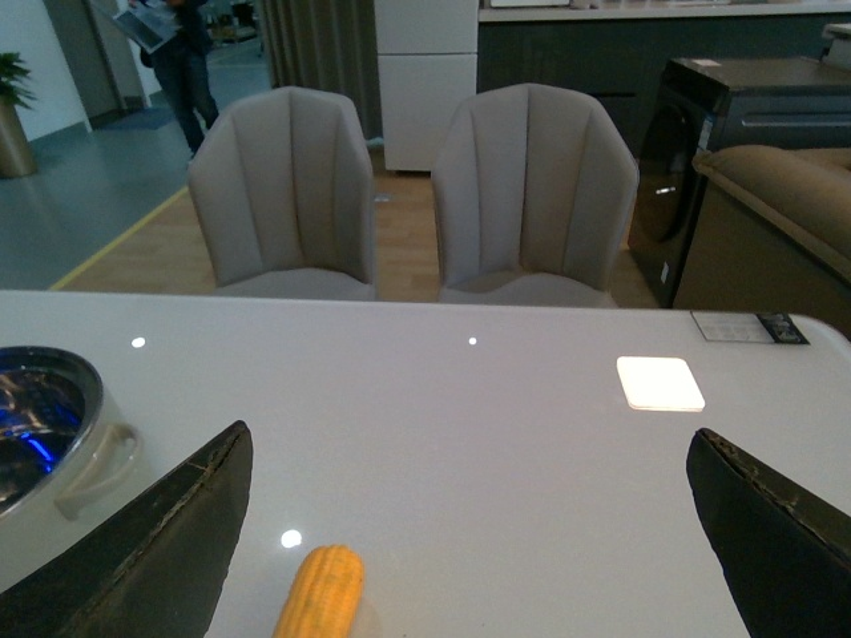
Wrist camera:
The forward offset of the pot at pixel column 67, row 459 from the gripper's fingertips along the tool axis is 0.193 m.
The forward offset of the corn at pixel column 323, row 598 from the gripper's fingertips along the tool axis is 0.148 m.
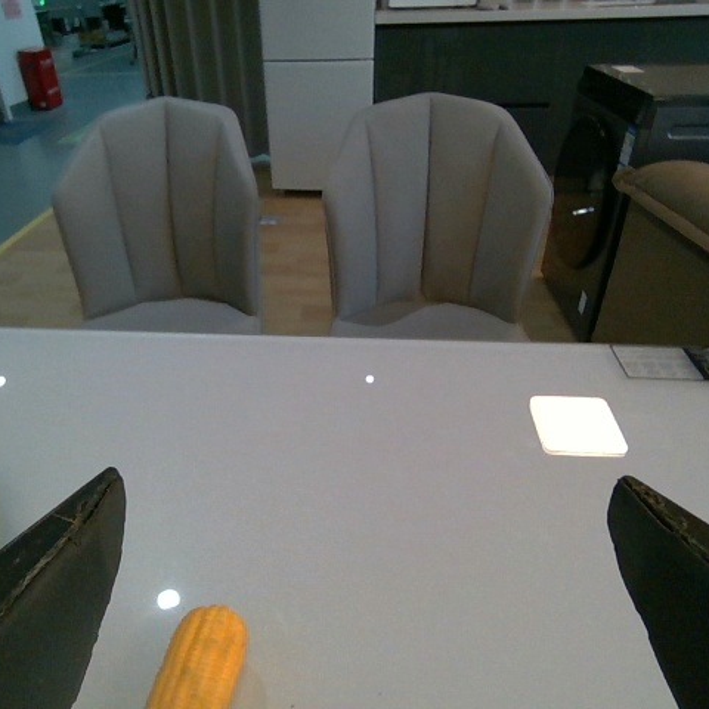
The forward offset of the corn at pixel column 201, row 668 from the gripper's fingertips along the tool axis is 0.146 m.
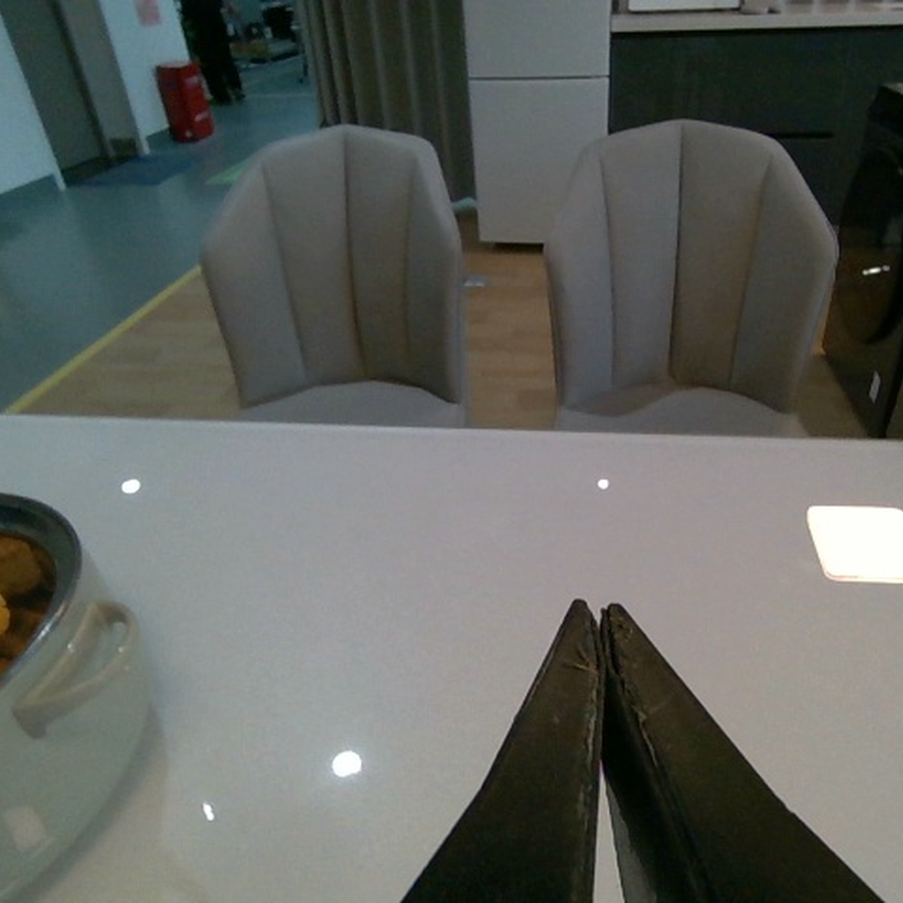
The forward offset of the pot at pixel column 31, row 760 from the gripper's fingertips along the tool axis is 0.169 m.
